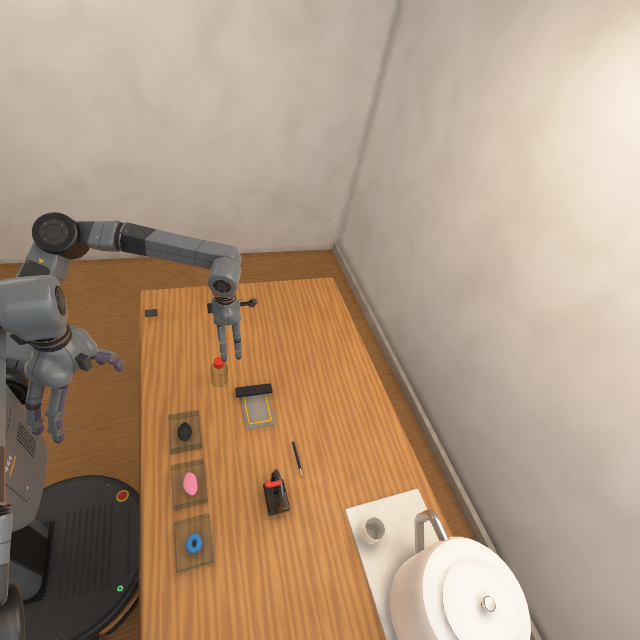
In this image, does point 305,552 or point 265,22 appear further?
point 265,22

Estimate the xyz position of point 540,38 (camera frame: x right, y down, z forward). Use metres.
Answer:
(0.816, -1.042, 1.406)

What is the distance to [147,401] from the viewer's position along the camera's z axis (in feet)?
4.525

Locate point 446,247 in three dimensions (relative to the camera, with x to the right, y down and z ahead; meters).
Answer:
(0.674, -0.386, 2.023)

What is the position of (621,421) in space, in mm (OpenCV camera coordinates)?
(1010, 340, 1272)

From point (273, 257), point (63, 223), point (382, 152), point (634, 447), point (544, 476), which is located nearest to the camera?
point (63, 223)

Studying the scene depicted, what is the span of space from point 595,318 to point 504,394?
0.560 metres

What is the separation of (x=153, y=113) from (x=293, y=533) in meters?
2.340

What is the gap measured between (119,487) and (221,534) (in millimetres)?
727

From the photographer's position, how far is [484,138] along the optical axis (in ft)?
5.589

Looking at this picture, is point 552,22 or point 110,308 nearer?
point 552,22

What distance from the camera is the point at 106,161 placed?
2359mm

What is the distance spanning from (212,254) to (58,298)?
1.604 ft

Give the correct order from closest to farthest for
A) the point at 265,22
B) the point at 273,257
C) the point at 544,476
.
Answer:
the point at 544,476, the point at 265,22, the point at 273,257

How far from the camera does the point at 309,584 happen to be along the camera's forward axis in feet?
3.591

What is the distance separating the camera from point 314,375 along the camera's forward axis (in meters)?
1.587

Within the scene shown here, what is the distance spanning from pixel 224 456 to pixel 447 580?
756 millimetres

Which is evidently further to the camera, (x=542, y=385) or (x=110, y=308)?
(x=110, y=308)

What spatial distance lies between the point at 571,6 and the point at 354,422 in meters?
1.639

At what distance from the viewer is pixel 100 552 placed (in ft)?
4.745

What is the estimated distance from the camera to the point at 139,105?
2.190 meters

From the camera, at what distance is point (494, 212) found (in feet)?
5.552

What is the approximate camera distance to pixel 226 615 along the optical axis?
1.015 m
